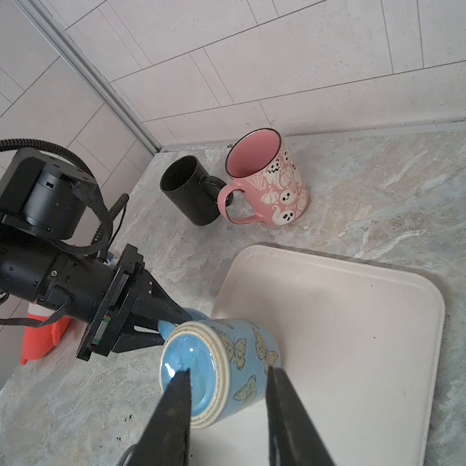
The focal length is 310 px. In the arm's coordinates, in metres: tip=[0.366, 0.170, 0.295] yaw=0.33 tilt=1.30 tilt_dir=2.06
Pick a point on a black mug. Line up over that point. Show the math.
Black mug: pixel (189, 186)
Where the gripper would land: below the picture
Gap right in the picture: about -0.186 m
Gap up in the picture: about 0.363 m
Picture right, in the arm's axes = (cos(yaw), sin(yaw)) = (cos(0.33), sin(0.33)) = (0.946, 0.324)
Picture up, in the arm's axes = (-sin(yaw), cos(yaw)) = (-0.324, 0.946)
Move = gap right * picture right + gap up * picture up = -0.186 * (0.946, 0.324) + 0.363 * (-0.324, 0.946) = (-0.294, 0.283) m
New position = tip + move = (0.366, 0.170) + (-0.294, 0.283) = (0.072, 0.453) m
Length of the move = sqrt((-0.294)^2 + 0.283^2) = 0.408 m
Lined up before moving (within 0.02 m)? 0.408 >= 0.02, so no
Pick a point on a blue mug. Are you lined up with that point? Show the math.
Blue mug: pixel (226, 351)
Where the gripper would land: below the picture
Gap right in the picture: about -0.088 m
Gap up in the picture: about 0.077 m
Picture right, in the arm's axes = (cos(yaw), sin(yaw)) = (cos(0.33), sin(0.33)) = (0.946, 0.324)
Picture up, in the arm's axes = (-sin(yaw), cos(yaw)) = (-0.324, 0.946)
Move = gap right * picture right + gap up * picture up = -0.088 * (0.946, 0.324) + 0.077 * (-0.324, 0.946) = (-0.108, 0.044) m
New position = tip + move = (0.366, 0.170) + (-0.108, 0.044) = (0.258, 0.214) m
Length of the move = sqrt((-0.108)^2 + 0.044^2) = 0.117 m
Lined up (within 0.02 m)? 0.117 >= 0.02, so no
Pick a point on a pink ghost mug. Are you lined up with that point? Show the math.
Pink ghost mug: pixel (279, 189)
Where the gripper would land: below the picture
Gap right in the picture: about -0.037 m
Gap up in the picture: about 0.292 m
Picture right, in the arm's axes = (cos(yaw), sin(yaw)) = (cos(0.33), sin(0.33)) = (0.946, 0.324)
Picture up, in the arm's axes = (-sin(yaw), cos(yaw)) = (-0.324, 0.946)
Move = gap right * picture right + gap up * picture up = -0.037 * (0.946, 0.324) + 0.292 * (-0.324, 0.946) = (-0.130, 0.264) m
New position = tip + move = (0.366, 0.170) + (-0.130, 0.264) = (0.236, 0.434) m
Length of the move = sqrt((-0.130)^2 + 0.264^2) = 0.294 m
Lined up (within 0.02 m)? 0.294 >= 0.02, so no
